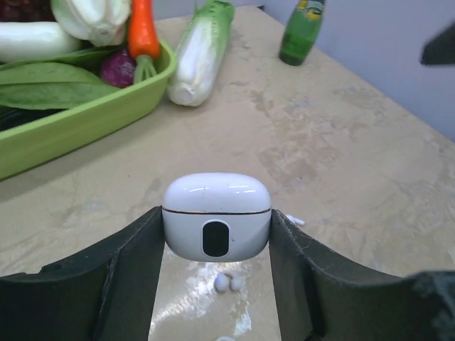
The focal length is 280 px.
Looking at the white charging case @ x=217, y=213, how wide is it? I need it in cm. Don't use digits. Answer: Five centimetres
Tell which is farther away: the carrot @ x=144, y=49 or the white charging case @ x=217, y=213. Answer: The carrot
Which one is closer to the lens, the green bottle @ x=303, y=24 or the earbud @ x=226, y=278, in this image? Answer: The earbud
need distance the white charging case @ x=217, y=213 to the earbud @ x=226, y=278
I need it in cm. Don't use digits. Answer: Nineteen centimetres
